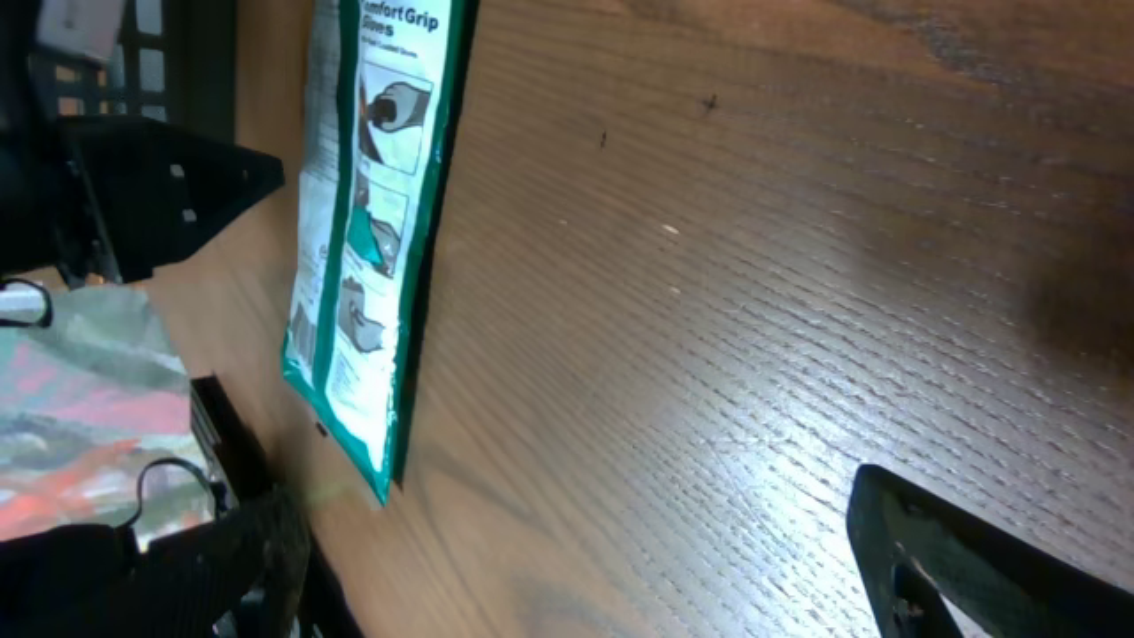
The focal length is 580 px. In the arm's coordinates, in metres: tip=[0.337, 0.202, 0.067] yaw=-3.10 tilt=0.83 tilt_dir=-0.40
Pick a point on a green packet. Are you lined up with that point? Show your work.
Green packet: at (387, 54)
Where the gripper would land, going straight down: (775, 426)
Gap right in the image ~ -0.165 m
Gap up in the image ~ 0.128 m
Image right, in the arm's axes = (cos(yaw), sin(yaw)) = (cos(-3.10), sin(-3.10)) = (-0.999, -0.042)
Image up, in the arm's axes = (-sin(yaw), cos(yaw)) = (0.042, -0.999)
Move = gap right * image right + gap up * image up = -0.165 * (-0.999, -0.042) + 0.128 * (0.042, -0.999) = (0.170, -0.121) m
Goal = tip + move = (0.337, 0.202) + (0.170, -0.121) = (0.507, 0.081) m
Length of the move = sqrt(0.170**2 + (-0.121)**2) = 0.209 m
Lined up (within 0.02 m)? 0.209 >= 0.02, so no
